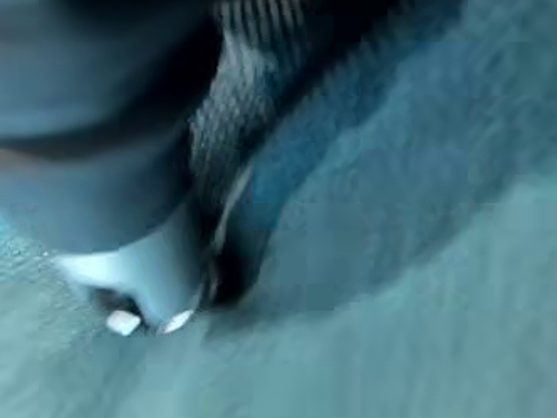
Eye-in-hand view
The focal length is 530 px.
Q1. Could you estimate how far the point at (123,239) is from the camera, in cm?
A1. Approximately 7.3cm.

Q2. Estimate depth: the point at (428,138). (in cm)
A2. Somewhere near 7.8cm.

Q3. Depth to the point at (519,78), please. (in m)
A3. 0.074m from the camera.

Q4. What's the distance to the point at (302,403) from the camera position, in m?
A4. It's roughly 0.067m from the lens.

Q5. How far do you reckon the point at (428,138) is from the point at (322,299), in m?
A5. Straight line: 0.027m.

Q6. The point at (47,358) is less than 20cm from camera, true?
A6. yes

